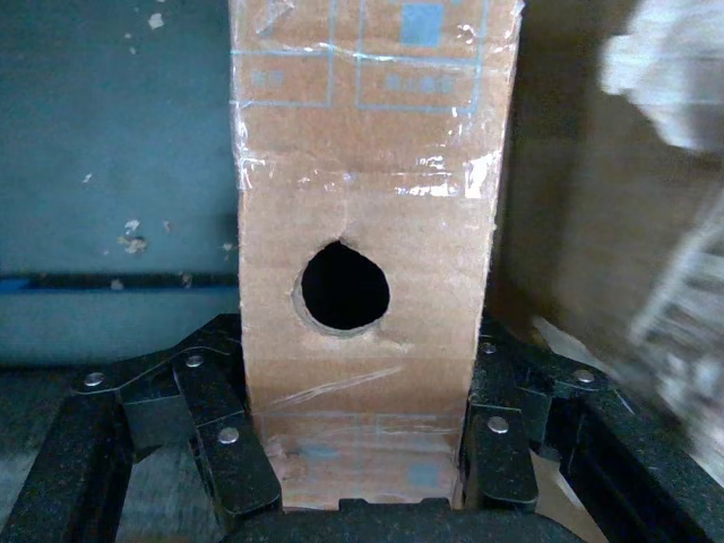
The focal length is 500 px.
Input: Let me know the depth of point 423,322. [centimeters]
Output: Around 10.5 cm.
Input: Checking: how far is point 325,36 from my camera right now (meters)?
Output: About 0.087 m.
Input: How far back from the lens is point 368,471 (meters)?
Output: 0.117 m, roughly.
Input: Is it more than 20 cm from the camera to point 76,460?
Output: no
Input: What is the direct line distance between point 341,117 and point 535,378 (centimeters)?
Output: Estimated: 7.4 cm.
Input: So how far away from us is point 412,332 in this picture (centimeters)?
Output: Somewhere near 10.5 cm.
